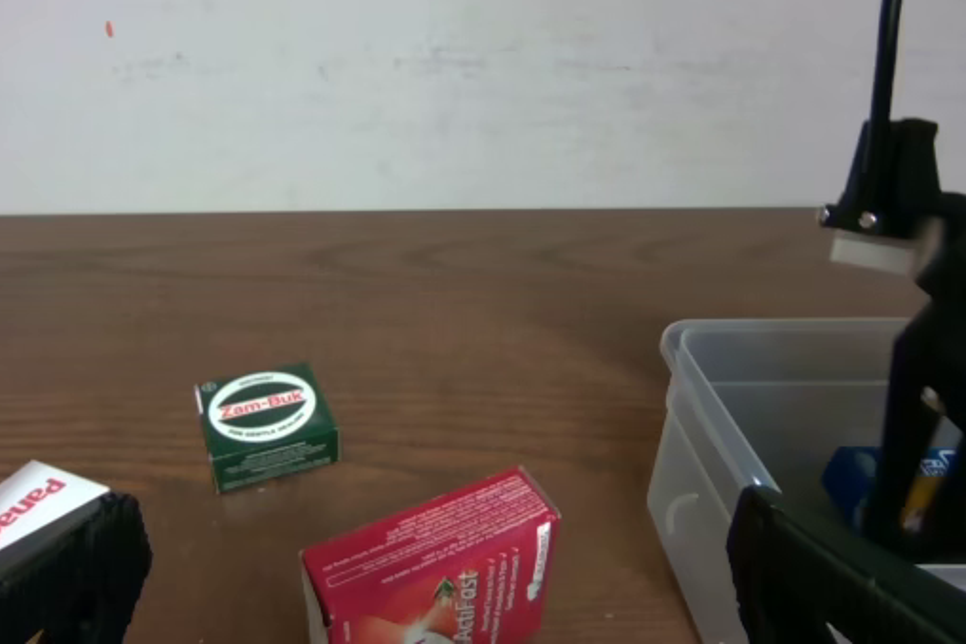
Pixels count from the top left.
To reach the green box near (270, 428), which way would the container near (780, 380) need to slide across the image, right or left? left
Horizontally in the photo, is the path from the green box near (270, 428) to the red box near (429, 578) to the right or to the left? right
Which way does the red box near (429, 578) need to move relative to the camera to reach the green box near (270, 428), farther or closer? farther
How does the container near (780, 380) compare with the red box near (429, 578) in distance from the camera? Answer closer or farther. farther
